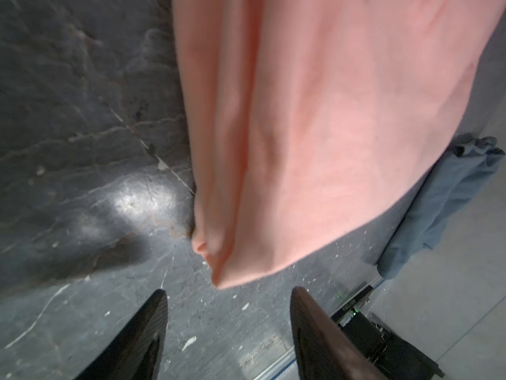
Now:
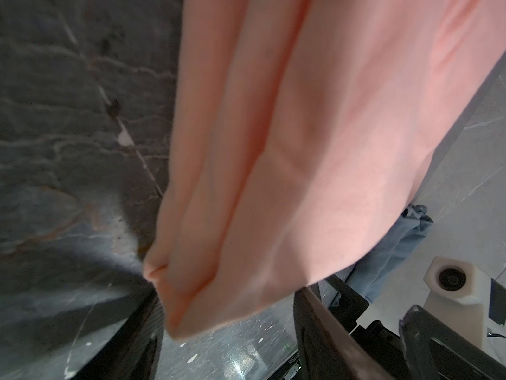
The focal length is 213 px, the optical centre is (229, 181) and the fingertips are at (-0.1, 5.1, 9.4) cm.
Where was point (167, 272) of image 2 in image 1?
[207, 247]
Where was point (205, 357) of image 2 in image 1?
[256, 306]
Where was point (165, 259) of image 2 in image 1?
[203, 239]
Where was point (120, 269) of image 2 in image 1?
[178, 247]
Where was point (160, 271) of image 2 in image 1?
[203, 247]
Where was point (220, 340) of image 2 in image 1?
[267, 292]
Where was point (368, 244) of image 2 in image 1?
[380, 202]
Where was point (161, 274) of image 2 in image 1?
[204, 249]
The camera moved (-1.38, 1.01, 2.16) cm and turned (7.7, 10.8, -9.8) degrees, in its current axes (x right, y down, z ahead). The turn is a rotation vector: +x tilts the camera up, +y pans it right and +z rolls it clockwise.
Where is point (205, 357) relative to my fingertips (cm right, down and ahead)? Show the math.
In image 1: (256, 306)
Lens distortion: small, but non-square pixels can throw off triangulation
Estimated depth ≈ 15.7 cm
Right of the camera ≈ -1.8 cm
Down from the camera ≈ 12.2 cm
Offset = (right, down, depth) - fingertips = (-1.8, 12.2, 15.7) - (-0.1, 5.1, 9.4) = (-1.7, 7.1, 6.3) cm
Would closing now pinch that exact spot? no
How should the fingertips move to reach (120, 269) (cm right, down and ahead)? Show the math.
In image 1: (178, 247)
Lens distortion: small
With the camera's turn undone = (178, 247) rotated by (-7.7, -10.8, 9.8) degrees = (114, 271)
Disparity in x = 114 - 120 = -6 px, too small to triangulate
Estimated depth ≈ 7.5 cm
Right of the camera ≈ -3.9 cm
Down from the camera ≈ 2.9 cm
Offset = (right, down, depth) - fingertips = (-3.9, 2.9, 7.5) - (-0.1, 5.1, 9.4) = (-3.8, -2.2, -1.9) cm
Would closing now pinch that exact spot? no
